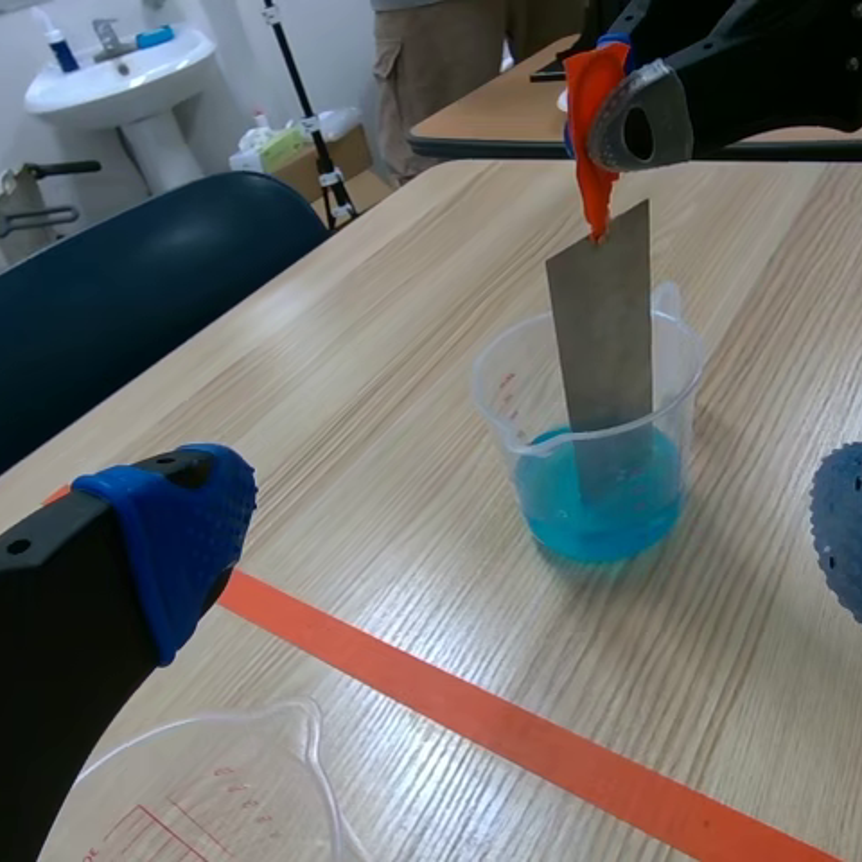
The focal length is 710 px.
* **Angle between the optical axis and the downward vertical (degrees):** 53
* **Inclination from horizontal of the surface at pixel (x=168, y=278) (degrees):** 55
